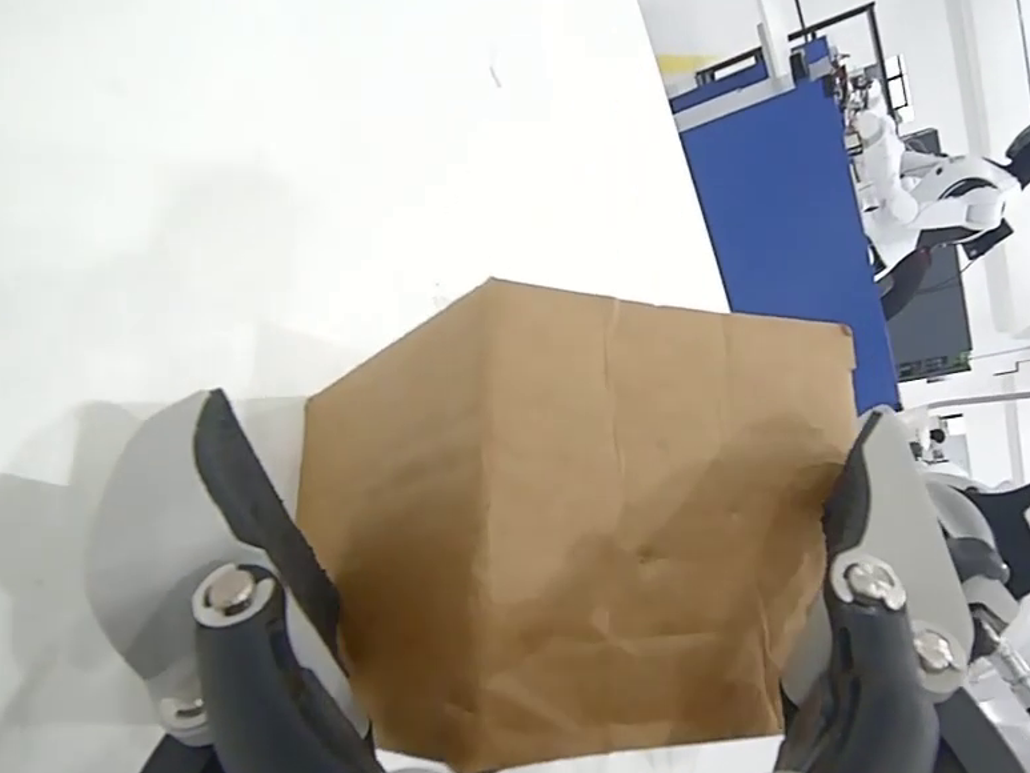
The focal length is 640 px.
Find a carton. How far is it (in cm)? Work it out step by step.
Pixel: (564, 523)
Edge pixels: (535, 763), (596, 296)
Apparent size = √((596 - 535)² + (763 - 296)²) = 471 px
Real size ≈ 8.1 cm
Distance = focal length × real size / apparent size = 640 × 8.1 / 471 = 11.0 cm
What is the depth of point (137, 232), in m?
0.134
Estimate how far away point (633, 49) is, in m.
0.474
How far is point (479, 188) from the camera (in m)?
0.259
